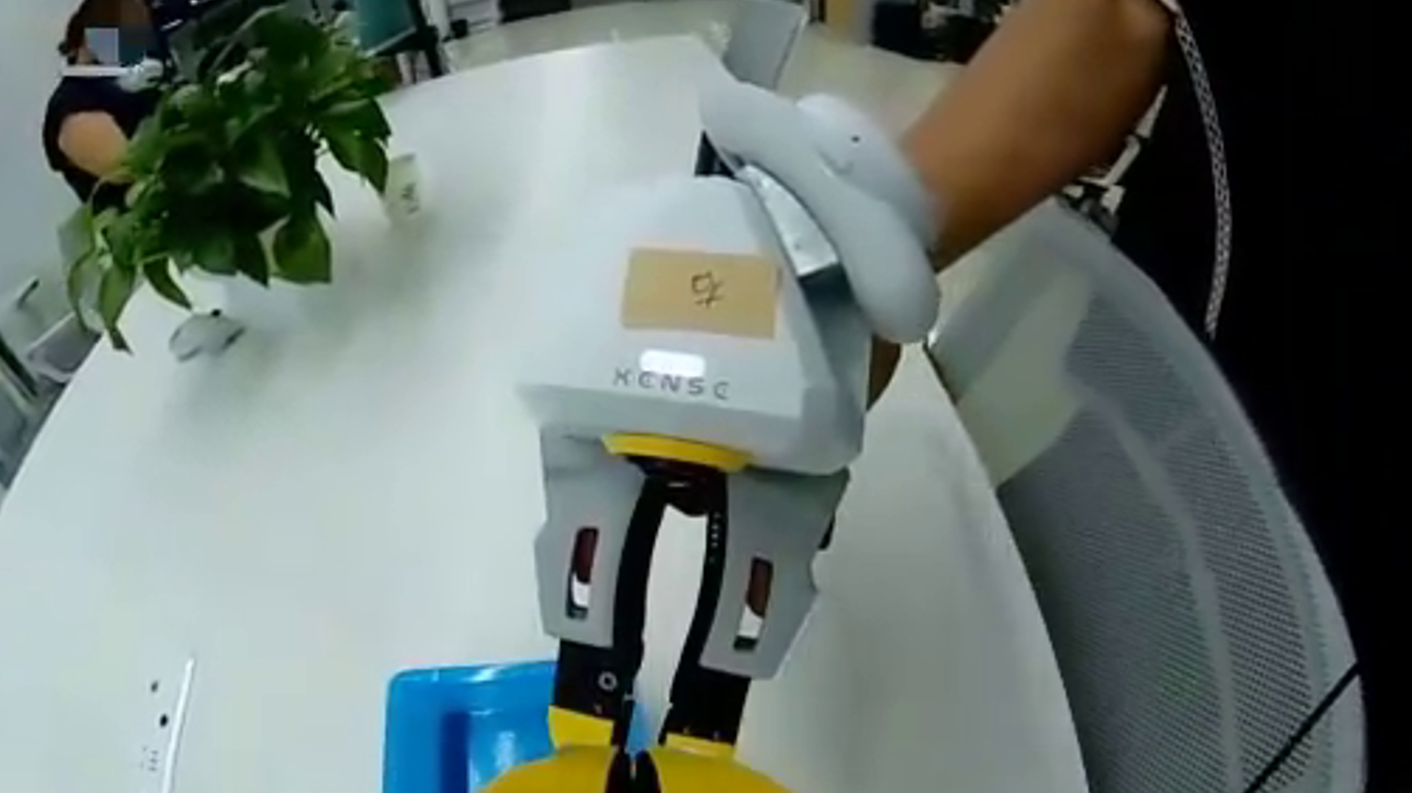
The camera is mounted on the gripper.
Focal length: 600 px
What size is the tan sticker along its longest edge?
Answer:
0.026 m
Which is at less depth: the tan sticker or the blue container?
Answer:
The tan sticker
